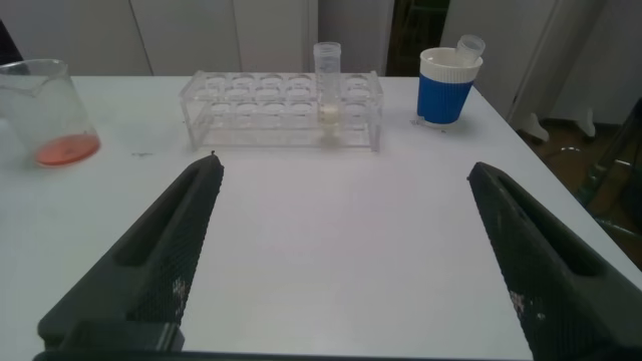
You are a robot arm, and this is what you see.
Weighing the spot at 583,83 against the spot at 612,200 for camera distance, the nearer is the spot at 612,200.
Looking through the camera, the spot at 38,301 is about 25.4 centimeters away.
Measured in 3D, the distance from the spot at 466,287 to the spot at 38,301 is 34.2 centimeters.
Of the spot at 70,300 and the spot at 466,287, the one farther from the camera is the spot at 466,287.
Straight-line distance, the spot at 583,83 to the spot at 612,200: 69.9 centimeters.
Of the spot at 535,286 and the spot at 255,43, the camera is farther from the spot at 255,43.
